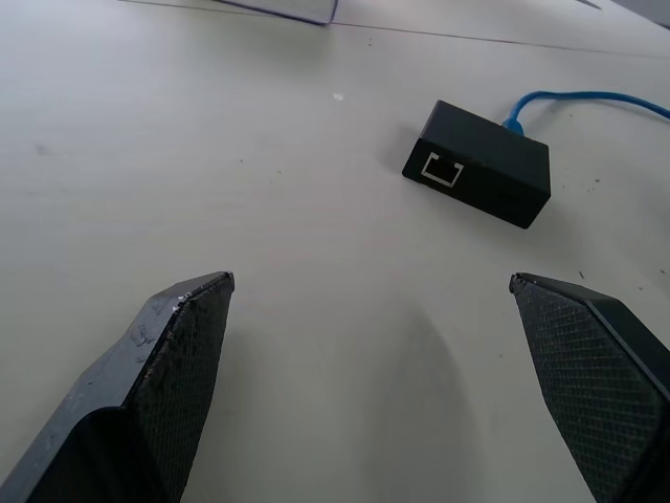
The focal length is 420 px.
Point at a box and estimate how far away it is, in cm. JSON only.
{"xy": [479, 166], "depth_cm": 16.9}
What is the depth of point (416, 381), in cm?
11.5
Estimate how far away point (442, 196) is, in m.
0.18
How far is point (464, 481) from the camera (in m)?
0.10
